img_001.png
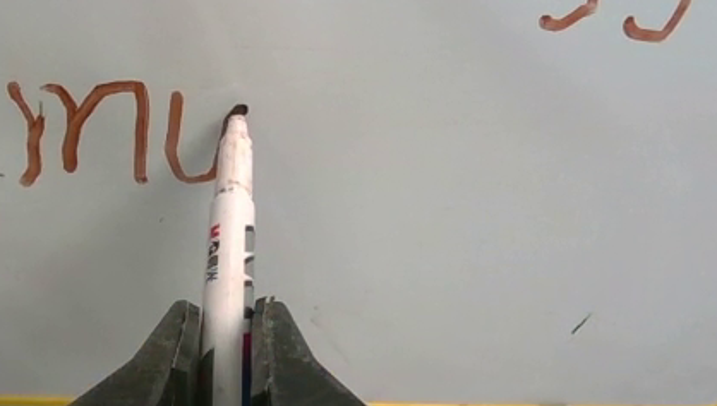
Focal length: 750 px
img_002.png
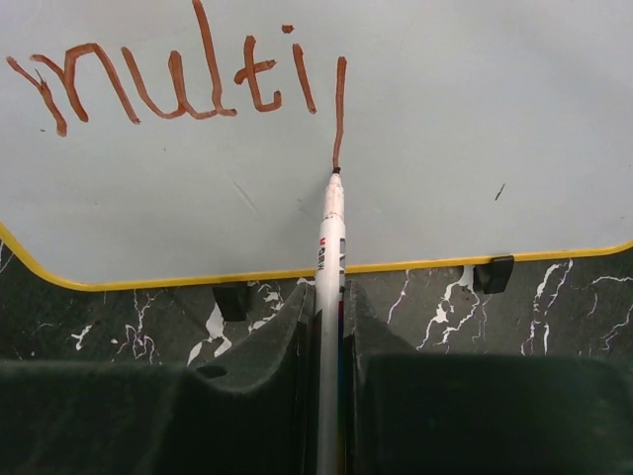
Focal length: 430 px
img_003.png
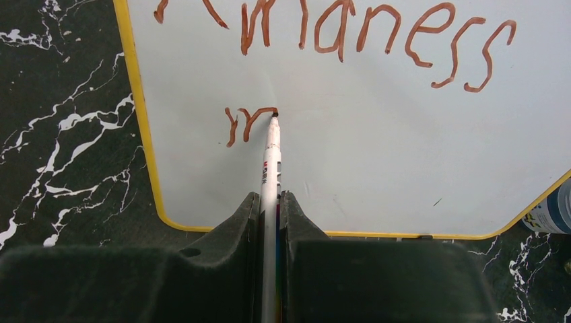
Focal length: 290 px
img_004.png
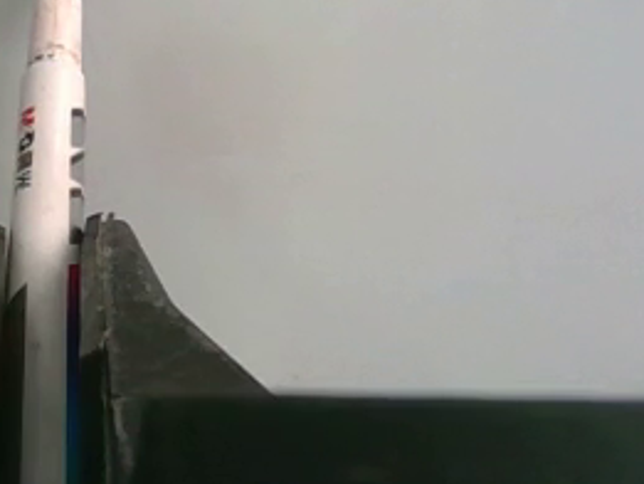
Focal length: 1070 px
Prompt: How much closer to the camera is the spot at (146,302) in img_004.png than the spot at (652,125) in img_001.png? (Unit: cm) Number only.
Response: 10.9

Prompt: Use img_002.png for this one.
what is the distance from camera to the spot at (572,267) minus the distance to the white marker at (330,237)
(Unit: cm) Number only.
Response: 11.9

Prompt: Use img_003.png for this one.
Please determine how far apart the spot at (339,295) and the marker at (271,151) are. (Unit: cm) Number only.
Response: 13.4

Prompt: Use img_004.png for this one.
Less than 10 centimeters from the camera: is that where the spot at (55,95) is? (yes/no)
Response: No.

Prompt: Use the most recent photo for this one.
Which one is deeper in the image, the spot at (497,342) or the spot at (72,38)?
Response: spot at (497,342)

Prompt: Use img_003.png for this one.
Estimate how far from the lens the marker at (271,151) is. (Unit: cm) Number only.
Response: 16.3

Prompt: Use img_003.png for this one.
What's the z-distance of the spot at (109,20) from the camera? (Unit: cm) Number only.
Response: 29.8

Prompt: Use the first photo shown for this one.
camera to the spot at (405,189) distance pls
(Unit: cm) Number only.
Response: 21.8

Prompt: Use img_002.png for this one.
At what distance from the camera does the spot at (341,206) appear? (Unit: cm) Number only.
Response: 17.1

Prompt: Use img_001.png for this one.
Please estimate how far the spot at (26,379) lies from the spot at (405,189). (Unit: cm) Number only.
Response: 14.3

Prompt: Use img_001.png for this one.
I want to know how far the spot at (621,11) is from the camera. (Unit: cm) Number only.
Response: 19.3

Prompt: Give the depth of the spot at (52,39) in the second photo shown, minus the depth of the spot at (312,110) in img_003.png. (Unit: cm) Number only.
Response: -3.7

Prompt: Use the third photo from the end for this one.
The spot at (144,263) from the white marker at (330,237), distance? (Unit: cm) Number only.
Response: 12.8

